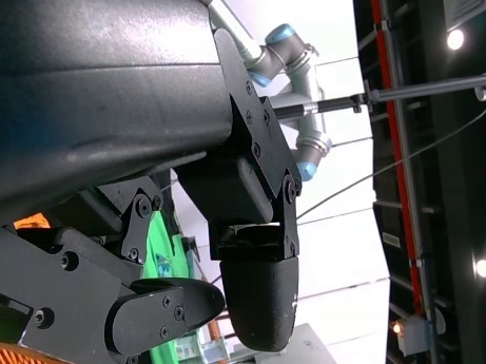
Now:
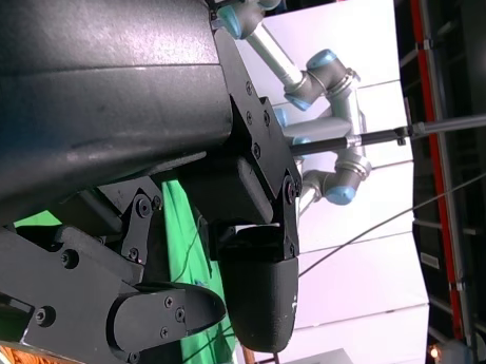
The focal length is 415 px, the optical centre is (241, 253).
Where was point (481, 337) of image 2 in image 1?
[440, 311]
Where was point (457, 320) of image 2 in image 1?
[417, 296]
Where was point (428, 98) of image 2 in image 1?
[387, 79]
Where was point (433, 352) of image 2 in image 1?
[396, 328]
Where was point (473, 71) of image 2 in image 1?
[429, 51]
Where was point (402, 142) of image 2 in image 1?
[358, 110]
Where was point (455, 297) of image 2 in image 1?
[415, 273]
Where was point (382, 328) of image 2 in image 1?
[345, 303]
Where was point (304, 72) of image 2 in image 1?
[263, 47]
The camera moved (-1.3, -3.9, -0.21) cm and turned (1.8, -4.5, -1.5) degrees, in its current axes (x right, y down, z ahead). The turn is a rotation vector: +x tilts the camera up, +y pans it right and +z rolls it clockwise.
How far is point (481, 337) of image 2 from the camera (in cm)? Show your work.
In image 1: (440, 311)
Lens distortion: small
With the camera's turn undone = (440, 311) rotated by (-1.8, 4.5, 1.5) degrees = (481, 333)
Shift in y = 333 - 337 = -4 px, too small to triangulate
Estimated depth ≈ 394.0 cm
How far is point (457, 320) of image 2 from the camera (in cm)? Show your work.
In image 1: (417, 296)
Lens distortion: small
With the camera's turn undone = (417, 296) rotated by (-1.8, 4.5, 1.5) degrees = (456, 316)
Shift in y = 316 - 320 = -4 px, too small to triangulate
Estimated depth ≈ 402.5 cm
